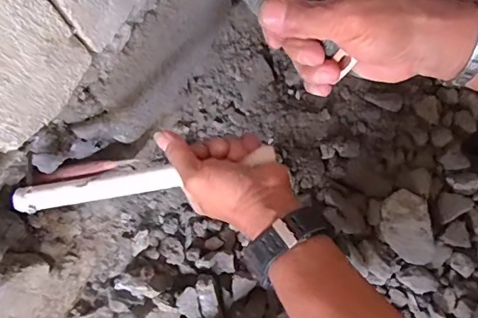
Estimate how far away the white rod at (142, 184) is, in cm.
41.1
